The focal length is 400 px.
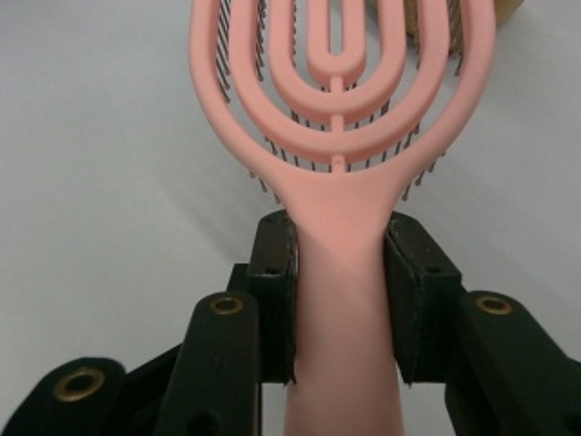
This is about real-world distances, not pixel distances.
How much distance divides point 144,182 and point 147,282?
0.151 feet

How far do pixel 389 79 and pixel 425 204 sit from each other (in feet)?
0.327

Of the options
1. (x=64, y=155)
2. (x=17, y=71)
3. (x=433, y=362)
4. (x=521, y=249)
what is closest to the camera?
(x=433, y=362)

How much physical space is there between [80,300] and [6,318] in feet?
0.094

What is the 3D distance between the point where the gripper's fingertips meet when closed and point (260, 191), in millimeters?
67

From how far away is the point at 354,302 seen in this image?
72 mm

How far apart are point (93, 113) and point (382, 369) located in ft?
0.603

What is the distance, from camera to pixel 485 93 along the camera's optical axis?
18.7 cm

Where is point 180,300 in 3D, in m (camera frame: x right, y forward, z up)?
(-0.042, 0.154, -0.032)

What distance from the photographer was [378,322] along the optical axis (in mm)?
73

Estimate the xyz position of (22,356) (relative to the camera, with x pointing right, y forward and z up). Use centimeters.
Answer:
(-10.0, 14.9, -5.2)

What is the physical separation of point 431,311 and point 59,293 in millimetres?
149

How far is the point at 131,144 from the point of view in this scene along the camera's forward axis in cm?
18.5

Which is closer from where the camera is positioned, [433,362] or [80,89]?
[433,362]

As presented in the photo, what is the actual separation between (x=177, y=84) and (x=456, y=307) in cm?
17.8

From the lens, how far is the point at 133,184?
177 millimetres

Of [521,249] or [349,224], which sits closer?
[349,224]

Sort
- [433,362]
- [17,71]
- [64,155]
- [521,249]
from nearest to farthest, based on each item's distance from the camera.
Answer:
[433,362]
[521,249]
[64,155]
[17,71]

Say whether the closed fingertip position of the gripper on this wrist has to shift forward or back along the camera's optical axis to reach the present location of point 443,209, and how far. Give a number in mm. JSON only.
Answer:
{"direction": "forward", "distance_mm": 52}

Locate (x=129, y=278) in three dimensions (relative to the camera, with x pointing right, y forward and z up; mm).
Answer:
(-64, 159, -24)

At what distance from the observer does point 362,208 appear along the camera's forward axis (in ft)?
0.248

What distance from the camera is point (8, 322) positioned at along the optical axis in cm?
15.4

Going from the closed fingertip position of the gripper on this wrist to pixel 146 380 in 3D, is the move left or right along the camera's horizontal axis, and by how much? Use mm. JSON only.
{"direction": "left", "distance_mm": 34}

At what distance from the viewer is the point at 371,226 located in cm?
7.6

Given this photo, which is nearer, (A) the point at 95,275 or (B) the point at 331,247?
(B) the point at 331,247

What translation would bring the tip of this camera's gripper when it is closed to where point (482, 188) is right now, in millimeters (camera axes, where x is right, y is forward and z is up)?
(71, 55, 19)

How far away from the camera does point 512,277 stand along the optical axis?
151 mm
